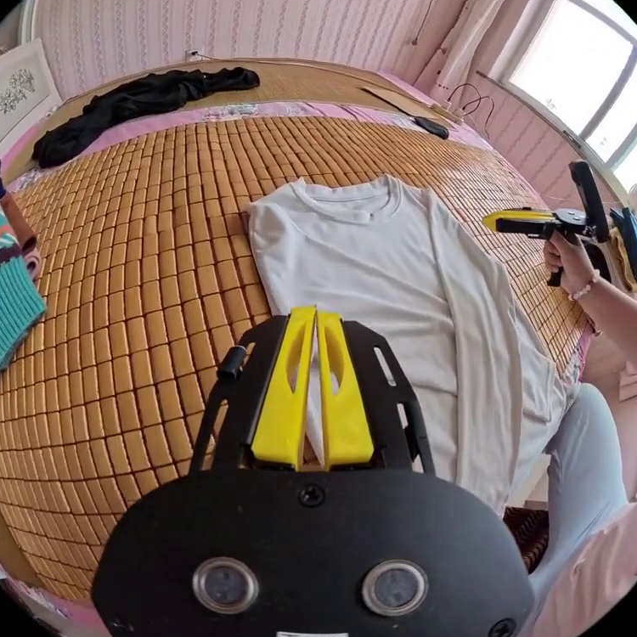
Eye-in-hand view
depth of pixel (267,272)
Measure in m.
0.264 m

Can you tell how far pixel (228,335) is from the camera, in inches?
9.4 in

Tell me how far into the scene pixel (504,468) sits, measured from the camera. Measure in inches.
9.1 in

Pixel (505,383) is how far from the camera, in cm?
27.8 cm

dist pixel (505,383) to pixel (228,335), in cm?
37.6 cm

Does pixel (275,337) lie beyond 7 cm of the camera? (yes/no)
Yes

